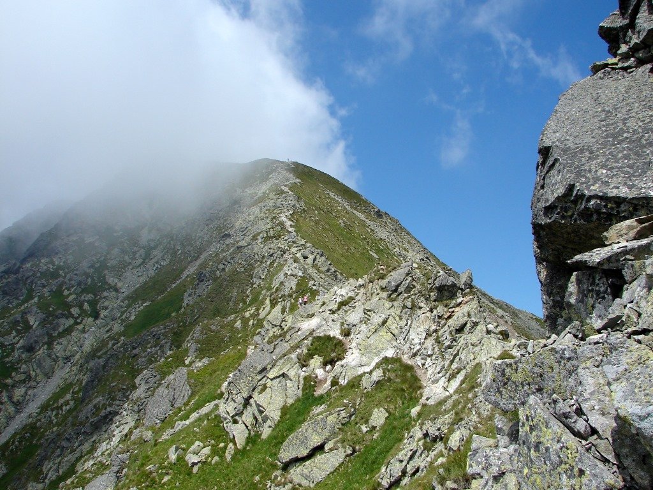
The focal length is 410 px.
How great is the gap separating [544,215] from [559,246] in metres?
1.59

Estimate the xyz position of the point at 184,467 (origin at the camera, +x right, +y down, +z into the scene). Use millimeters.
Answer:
(-9499, 14921, 27594)

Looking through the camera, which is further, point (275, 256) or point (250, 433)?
point (275, 256)

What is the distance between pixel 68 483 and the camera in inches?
1721

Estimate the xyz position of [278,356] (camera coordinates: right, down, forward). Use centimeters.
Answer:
(-379, 892, 3284)

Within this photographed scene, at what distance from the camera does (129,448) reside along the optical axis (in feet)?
134

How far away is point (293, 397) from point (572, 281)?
20.2m

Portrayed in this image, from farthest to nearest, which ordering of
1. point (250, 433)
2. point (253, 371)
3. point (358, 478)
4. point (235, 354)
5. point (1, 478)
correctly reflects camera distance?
point (1, 478)
point (235, 354)
point (253, 371)
point (250, 433)
point (358, 478)

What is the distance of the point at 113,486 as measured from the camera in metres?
33.4

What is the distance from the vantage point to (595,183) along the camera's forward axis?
12438 millimetres

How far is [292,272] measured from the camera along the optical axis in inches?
2507

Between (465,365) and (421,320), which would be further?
(421,320)

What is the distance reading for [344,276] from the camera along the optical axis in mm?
69000

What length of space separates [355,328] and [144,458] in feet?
63.0

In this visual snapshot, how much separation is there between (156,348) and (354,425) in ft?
189

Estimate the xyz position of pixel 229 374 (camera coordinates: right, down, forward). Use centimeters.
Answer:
(-973, 1300, 4150)

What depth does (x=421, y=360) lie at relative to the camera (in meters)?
25.0

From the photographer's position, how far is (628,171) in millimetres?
12211

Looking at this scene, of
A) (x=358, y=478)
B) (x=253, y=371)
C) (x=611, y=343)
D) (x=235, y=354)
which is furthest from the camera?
(x=235, y=354)

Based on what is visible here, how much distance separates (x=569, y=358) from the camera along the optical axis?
10.1 m

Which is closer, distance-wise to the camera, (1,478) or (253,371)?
(253,371)

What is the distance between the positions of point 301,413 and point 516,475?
1821cm

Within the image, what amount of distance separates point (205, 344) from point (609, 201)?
185 ft
